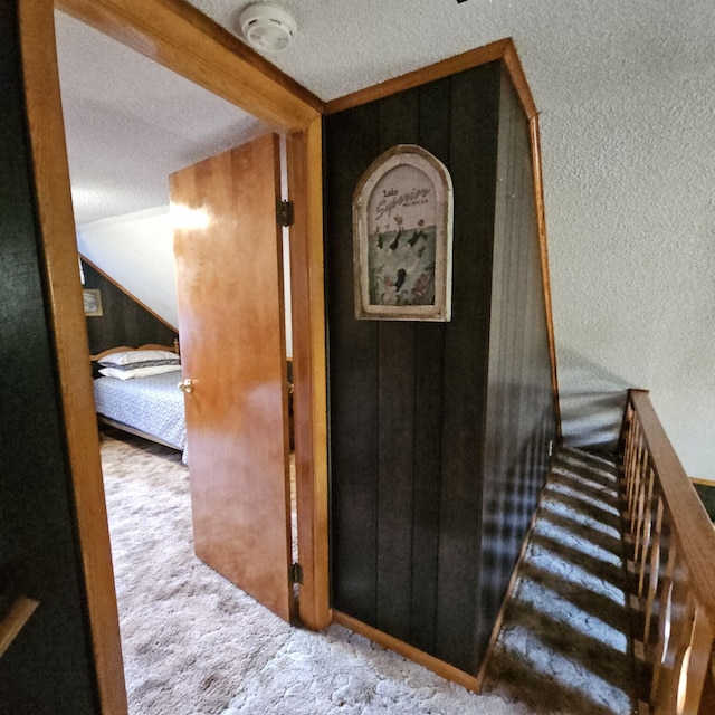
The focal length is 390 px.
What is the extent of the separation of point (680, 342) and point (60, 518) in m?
2.98

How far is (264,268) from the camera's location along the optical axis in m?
1.53

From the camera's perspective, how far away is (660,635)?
4.06 ft

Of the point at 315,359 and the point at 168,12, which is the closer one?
the point at 168,12

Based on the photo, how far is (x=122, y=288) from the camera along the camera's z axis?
14.7 ft

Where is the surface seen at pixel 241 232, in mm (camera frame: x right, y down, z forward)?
(-464, -499, 1581)

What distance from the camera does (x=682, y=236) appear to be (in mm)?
1790

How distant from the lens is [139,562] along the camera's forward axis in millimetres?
2098

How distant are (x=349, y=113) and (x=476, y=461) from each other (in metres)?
1.25

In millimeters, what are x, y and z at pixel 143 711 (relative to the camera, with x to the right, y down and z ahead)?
(-715, 1182, 1318)

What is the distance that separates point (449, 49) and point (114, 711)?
182 cm

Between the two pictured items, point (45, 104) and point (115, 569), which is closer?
point (45, 104)

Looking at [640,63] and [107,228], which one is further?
[107,228]

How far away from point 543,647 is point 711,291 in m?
1.87

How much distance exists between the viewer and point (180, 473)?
322 centimetres

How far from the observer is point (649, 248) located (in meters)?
1.89

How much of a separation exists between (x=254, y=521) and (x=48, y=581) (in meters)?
1.06

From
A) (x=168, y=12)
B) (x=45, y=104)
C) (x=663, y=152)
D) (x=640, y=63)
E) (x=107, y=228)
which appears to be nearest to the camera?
(x=45, y=104)

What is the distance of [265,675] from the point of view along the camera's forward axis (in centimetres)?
145

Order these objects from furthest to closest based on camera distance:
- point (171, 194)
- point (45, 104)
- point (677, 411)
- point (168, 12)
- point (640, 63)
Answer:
point (677, 411), point (171, 194), point (640, 63), point (168, 12), point (45, 104)

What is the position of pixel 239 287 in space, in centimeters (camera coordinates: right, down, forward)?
(-49, -29, 163)

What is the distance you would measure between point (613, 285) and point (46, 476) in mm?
2483

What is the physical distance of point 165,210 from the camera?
9.61ft
